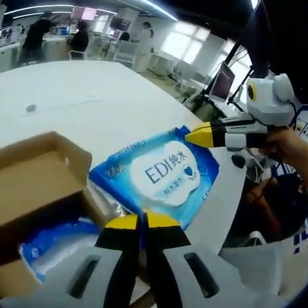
- Which one is more distant from the lens: pixel column 195, row 42 or the white desk at column 61, row 109?
(1) pixel column 195, row 42 (2) the white desk at column 61, row 109
- (1)
- Next: depth of pixel column 108, row 51 minus depth of pixel column 174, row 155.
(1) 4.51 m (2) 2.51 m
- (2)
- Give the depth of pixel column 28, row 176 relative to the camera.
(1) 0.21 m (2) 0.13 m
- (2)
- Now find how far the white desk at column 61, row 109 is from pixel column 195, row 42.
(1) 5.13 m (2) 3.47 m (3) 7.56 m
- (1)
- distance from camera to pixel column 126, row 144?
(1) 0.33 m (2) 0.81 m (3) 0.52 m
- (1)
- Which is nearer in depth, pixel column 108, row 142 or pixel column 104, row 119?
(1) pixel column 104, row 119 (2) pixel column 108, row 142
- (2)
- Quick check: how far is pixel column 104, row 119 from pixel column 108, row 142?
(1) 0.19 m (2) 0.09 m
- (2)
